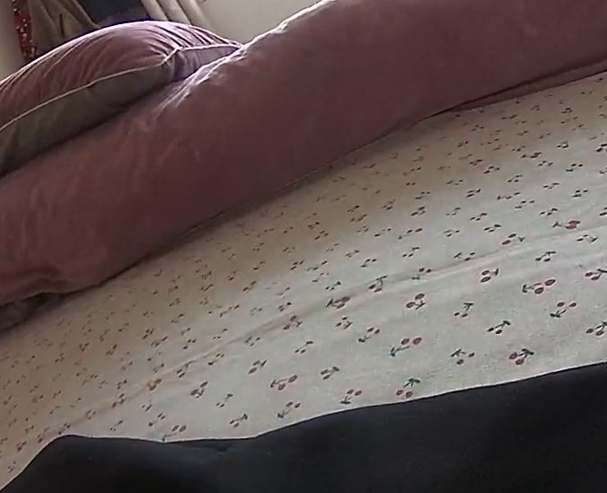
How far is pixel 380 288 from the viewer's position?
16.67 inches

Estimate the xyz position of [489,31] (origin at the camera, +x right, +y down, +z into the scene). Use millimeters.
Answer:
(190, -239, 678)

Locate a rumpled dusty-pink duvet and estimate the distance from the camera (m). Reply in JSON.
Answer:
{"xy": [448, 26], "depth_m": 0.685}

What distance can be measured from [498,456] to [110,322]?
522 mm

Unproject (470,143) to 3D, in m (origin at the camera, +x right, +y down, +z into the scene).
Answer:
(0.154, -0.102, 0.619)

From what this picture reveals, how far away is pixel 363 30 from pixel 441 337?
0.46m

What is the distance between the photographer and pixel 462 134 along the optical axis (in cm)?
65.0

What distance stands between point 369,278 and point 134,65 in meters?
0.52

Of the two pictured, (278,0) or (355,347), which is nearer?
(355,347)

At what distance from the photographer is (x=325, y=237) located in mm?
569

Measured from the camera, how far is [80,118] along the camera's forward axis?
0.87 m

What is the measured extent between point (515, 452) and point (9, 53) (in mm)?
2712

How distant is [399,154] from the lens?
68.6 cm

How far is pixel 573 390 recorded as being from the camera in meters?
0.22

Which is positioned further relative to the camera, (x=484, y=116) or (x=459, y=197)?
(x=484, y=116)

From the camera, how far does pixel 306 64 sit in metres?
0.72

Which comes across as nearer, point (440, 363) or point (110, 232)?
point (440, 363)

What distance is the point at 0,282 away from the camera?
2.789ft
